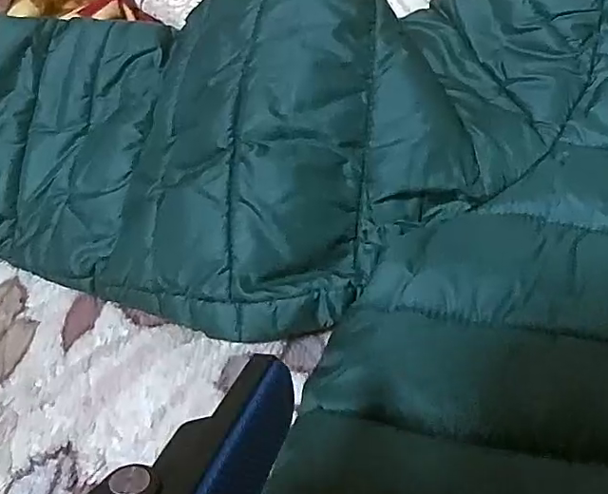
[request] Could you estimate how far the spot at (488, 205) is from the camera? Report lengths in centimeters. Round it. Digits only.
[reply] 22
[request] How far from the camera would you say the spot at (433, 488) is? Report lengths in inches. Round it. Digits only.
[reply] 6
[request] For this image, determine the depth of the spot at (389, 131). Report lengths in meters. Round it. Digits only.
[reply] 0.22
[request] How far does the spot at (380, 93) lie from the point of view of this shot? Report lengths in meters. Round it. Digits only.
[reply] 0.22
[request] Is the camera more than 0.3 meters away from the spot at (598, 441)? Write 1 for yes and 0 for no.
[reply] 0
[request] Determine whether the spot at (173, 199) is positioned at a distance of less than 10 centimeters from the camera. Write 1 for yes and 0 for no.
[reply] 0
